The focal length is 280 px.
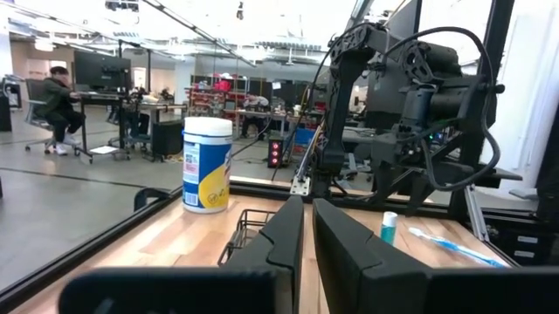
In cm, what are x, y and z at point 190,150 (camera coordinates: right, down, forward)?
(-16.9, -1.8, 52.7)

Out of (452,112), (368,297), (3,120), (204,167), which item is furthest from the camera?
(3,120)

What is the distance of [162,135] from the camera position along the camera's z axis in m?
3.472

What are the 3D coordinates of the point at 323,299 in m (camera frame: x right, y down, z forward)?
(0.051, 0.171, 0.344)

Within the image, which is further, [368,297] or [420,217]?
[420,217]

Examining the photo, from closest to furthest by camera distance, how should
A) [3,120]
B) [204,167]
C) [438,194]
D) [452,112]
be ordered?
[452,112] < [204,167] < [438,194] < [3,120]

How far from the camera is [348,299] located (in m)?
0.067

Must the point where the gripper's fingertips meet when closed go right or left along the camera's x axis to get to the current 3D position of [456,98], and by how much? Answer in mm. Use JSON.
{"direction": "right", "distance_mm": 241}

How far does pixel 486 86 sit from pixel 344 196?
1.148ft

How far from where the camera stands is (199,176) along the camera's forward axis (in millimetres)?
525

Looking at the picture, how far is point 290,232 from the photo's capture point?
0.075m

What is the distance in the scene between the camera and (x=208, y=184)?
0.527 metres

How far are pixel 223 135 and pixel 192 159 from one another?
0.072 metres

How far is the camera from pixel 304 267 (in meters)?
0.398

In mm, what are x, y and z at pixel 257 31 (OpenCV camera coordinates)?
(-402, -2095, 4607)

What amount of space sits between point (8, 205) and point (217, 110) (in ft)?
9.270

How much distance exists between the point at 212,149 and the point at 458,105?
15.95 inches

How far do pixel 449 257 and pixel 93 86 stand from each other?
3.928 m

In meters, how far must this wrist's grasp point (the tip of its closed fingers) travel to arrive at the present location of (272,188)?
0.554

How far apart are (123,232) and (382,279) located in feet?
1.582

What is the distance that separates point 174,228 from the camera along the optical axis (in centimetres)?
46.6

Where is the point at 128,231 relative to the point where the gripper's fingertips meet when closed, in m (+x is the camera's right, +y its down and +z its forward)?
(-0.256, 0.096, 0.341)

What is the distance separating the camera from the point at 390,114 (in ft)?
3.631

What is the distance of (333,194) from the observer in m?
0.670

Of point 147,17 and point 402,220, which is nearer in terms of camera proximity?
point 402,220

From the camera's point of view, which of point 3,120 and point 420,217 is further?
point 3,120

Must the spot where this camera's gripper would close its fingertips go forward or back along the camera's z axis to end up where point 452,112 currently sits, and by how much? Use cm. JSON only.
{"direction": "forward", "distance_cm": 30.2}
